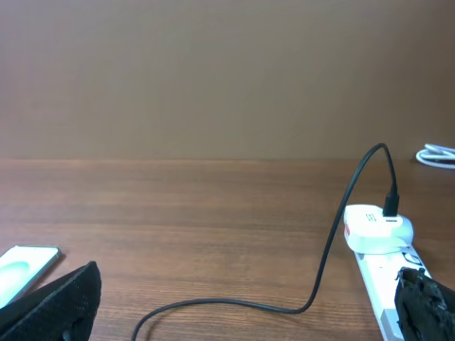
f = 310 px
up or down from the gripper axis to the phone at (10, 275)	down
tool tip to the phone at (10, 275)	37.5 centimeters
